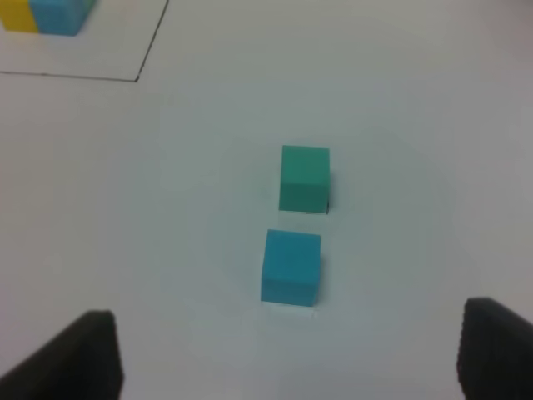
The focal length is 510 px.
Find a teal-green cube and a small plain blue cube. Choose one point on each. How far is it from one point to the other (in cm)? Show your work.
Teal-green cube: at (304, 192), depth ≈ 41.4 cm
Small plain blue cube: at (291, 264), depth ≈ 35.9 cm
Offset in the image plane ≈ 5.4 cm
Depth offset = 41.4 - 35.9 = 5.5 cm
Total distance = √(offset in the image plane² + depth offset²) = √(5.4² + 5.5²) = 7.7 cm
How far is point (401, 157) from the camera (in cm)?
47.8
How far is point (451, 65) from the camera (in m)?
0.57
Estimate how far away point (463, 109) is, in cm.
52.2
